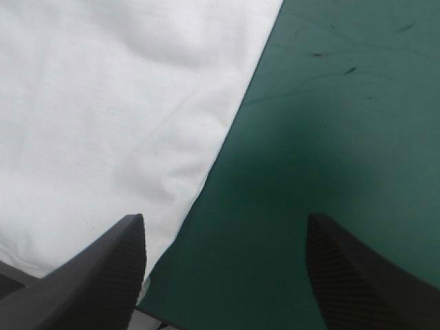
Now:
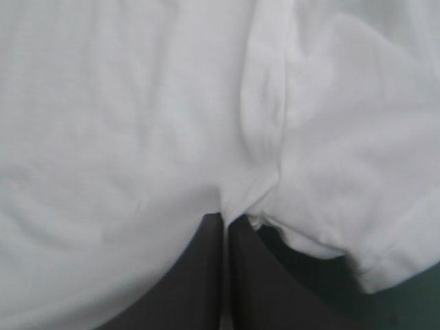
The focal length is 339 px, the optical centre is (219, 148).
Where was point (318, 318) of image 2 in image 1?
on the gripper
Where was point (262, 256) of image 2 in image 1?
on the gripper
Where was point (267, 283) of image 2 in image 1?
on the gripper
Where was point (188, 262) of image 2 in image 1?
on the gripper
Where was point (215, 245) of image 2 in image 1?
on the gripper
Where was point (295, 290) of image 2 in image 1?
on the gripper
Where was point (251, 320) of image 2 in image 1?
on the gripper
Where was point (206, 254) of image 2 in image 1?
on the gripper
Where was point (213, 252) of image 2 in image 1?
on the gripper
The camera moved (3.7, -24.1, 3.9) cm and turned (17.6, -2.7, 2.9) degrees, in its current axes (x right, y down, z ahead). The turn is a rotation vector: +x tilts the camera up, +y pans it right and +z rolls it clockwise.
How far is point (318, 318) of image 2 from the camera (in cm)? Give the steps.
Match in image 1: it moves with the camera, so can't triangulate
Depth by eye ≈ 6.2 cm
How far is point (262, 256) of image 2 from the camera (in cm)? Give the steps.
Match in image 1: it moves with the camera, so can't triangulate
Depth by eye ≈ 8.8 cm
